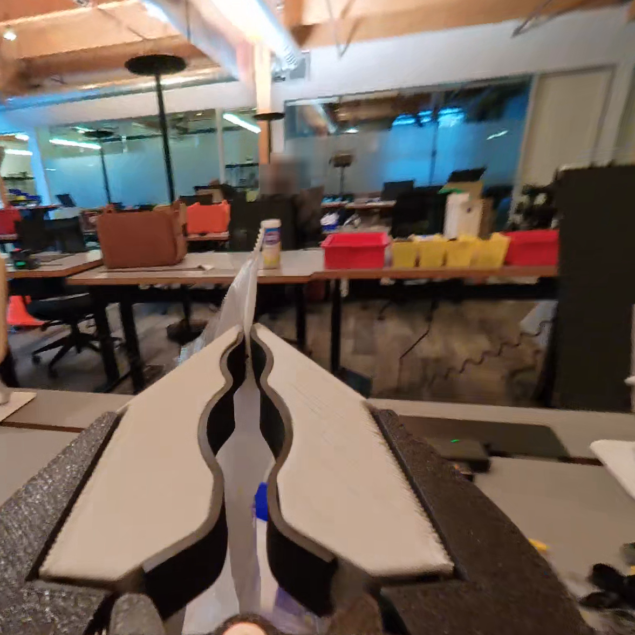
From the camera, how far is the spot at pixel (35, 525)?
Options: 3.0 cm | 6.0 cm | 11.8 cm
6.0 cm
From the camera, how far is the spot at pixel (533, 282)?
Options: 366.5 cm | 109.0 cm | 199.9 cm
199.9 cm
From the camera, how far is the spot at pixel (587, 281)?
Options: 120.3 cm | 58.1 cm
58.1 cm
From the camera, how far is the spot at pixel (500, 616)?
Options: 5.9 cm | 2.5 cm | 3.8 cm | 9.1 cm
5.9 cm
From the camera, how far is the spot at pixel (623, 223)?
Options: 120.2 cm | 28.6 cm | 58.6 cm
58.6 cm
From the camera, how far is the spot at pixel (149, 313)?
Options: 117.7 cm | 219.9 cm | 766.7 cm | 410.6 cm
410.6 cm
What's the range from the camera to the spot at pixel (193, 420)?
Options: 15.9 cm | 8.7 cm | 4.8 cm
8.7 cm
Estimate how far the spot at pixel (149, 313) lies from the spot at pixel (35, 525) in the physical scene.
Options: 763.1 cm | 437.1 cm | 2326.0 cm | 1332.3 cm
437.1 cm
